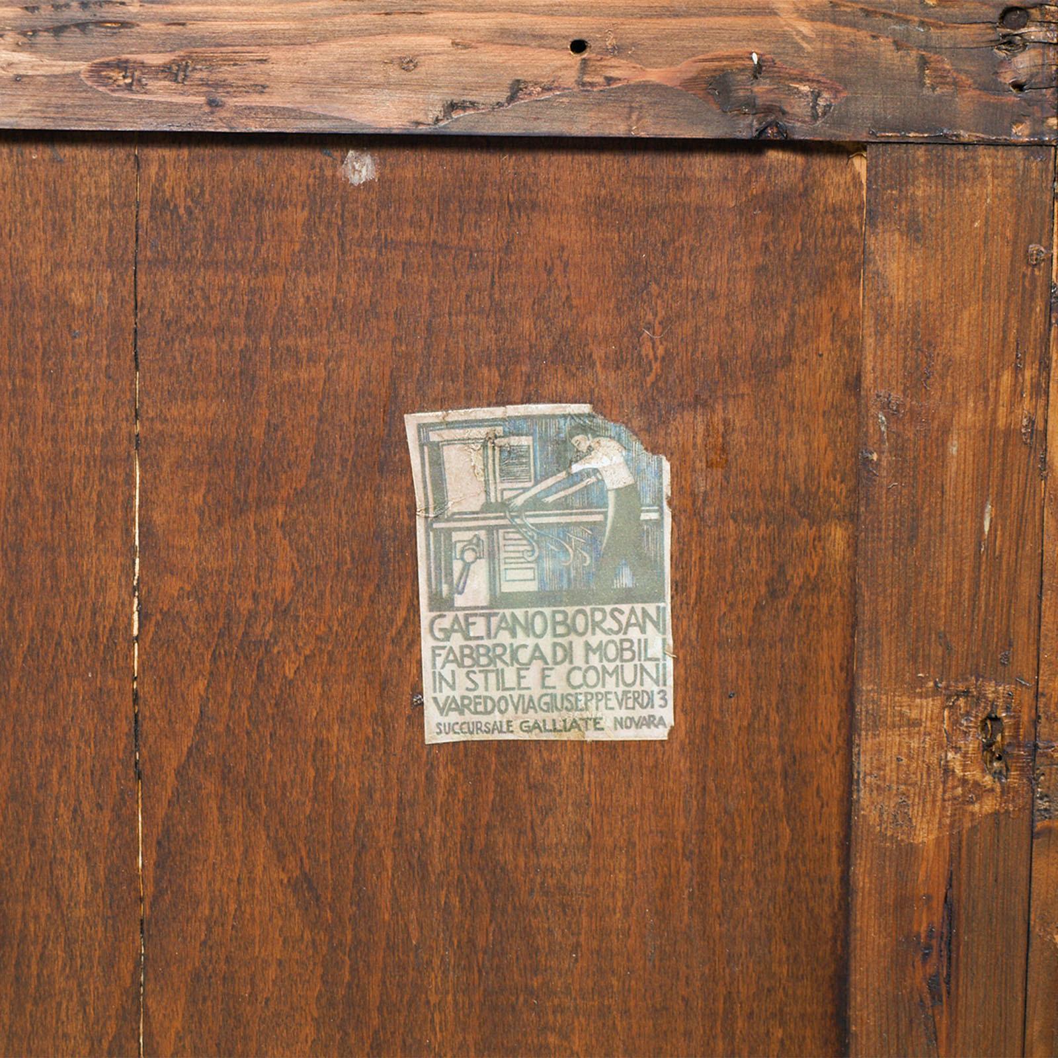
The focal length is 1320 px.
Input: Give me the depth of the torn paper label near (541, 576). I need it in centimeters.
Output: 33.2
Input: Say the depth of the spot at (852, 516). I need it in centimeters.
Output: 33.5
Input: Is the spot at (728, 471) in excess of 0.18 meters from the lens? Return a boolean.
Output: true
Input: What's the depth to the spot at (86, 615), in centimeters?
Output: 32.8
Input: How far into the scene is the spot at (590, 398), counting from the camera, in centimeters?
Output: 33.2
